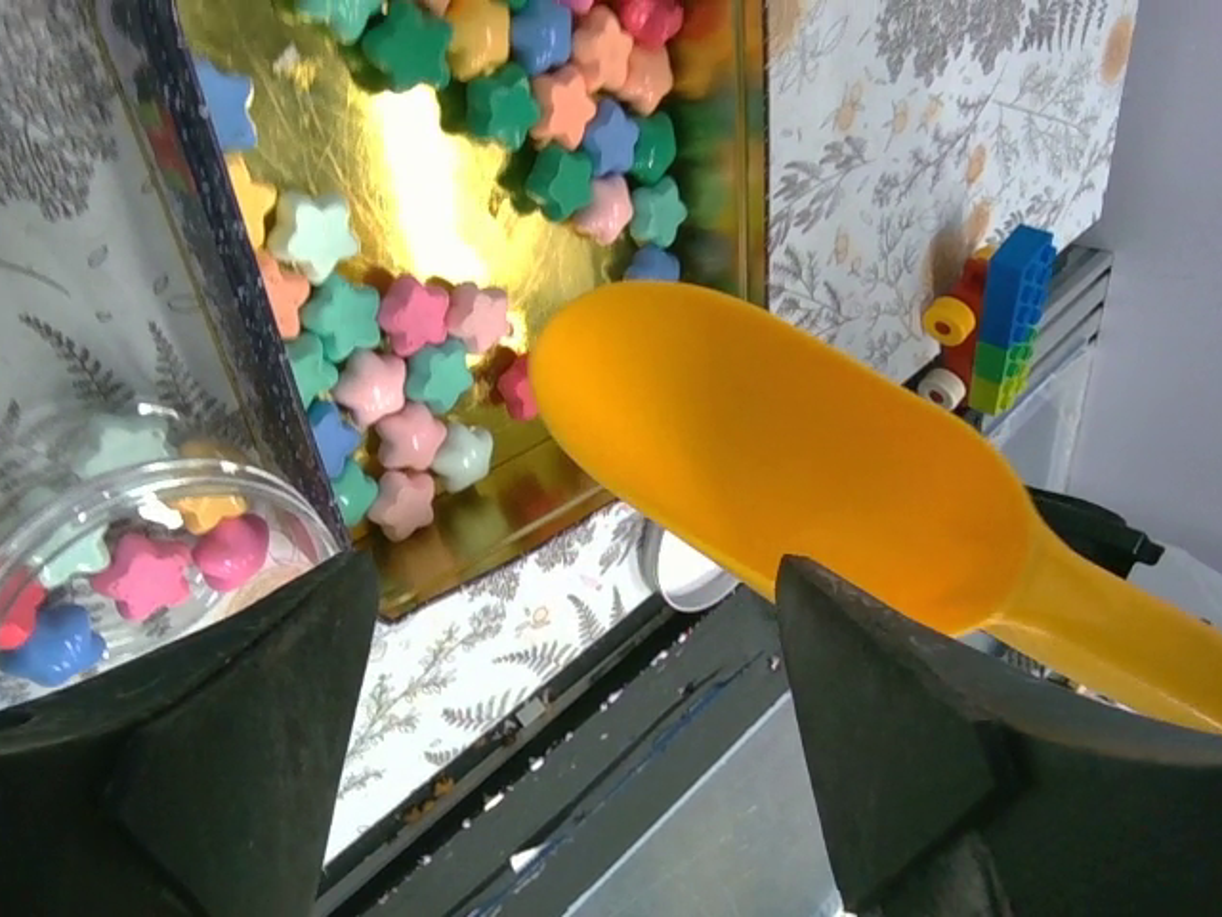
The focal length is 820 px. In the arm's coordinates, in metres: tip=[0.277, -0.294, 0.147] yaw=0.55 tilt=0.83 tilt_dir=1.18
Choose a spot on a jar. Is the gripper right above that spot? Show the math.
Jar: at (128, 530)
Going straight down, the gripper lands at: (300, 403)
Offset right in the image ≈ -0.048 m
Offset up in the image ≈ -0.025 m
Image right, in the arm's axes = (cos(yaw), sin(yaw)) = (cos(0.55), sin(0.55)) = (0.853, 0.523)
Image up, in the arm's axes = (-sin(yaw), cos(yaw)) = (-0.523, 0.853)
Move = offset right × image right + offset up × image up = -0.048 × (0.853, 0.523) + (-0.025) × (-0.523, 0.853) = (-0.028, -0.046) m
Goal = tip + move = (0.277, -0.294) + (-0.028, -0.046) = (0.249, -0.340) m
Distance to move = √((-0.028)² + (-0.046)²) = 0.054 m
Lined up (within 0.02 m)? 0.054 ≥ 0.02, so no
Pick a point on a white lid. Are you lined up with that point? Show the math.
White lid: at (686, 574)
Going straight down, the gripper lands at: (300, 403)
Offset right in the image ≈ 0.186 m
Offset up in the image ≈ -0.138 m
Image right, in the arm's axes = (cos(yaw), sin(yaw)) = (cos(0.55), sin(0.55)) = (0.853, 0.523)
Image up, in the arm's axes = (-sin(yaw), cos(yaw)) = (-0.523, 0.853)
Move = offset right × image right + offset up × image up = 0.186 × (0.853, 0.523) + (-0.138) × (-0.523, 0.853) = (0.231, -0.020) m
Goal = tip + move = (0.277, -0.294) + (0.231, -0.020) = (0.508, -0.314) m
Distance to move = √(0.231² + (-0.020)²) = 0.232 m
Lined up (within 0.02 m)? 0.232 ≥ 0.02, so no
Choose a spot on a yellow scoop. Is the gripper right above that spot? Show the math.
Yellow scoop: at (770, 449)
Going straight down, the gripper lands at: (300, 403)
Offset right in the image ≈ 0.067 m
Offset up in the image ≈ 0.002 m
Image right, in the arm's axes = (cos(yaw), sin(yaw)) = (cos(0.55), sin(0.55)) = (0.853, 0.523)
Image up, in the arm's axes = (-sin(yaw), cos(yaw)) = (-0.523, 0.853)
Move = offset right × image right + offset up × image up = 0.067 × (0.853, 0.523) + 0.002 × (-0.523, 0.853) = (0.056, 0.037) m
Goal = tip + move = (0.277, -0.294) + (0.056, 0.037) = (0.333, -0.257) m
Distance to move = √(0.056² + 0.037²) = 0.067 m
Lined up (within 0.02 m)? 0.067 ≥ 0.02, so no
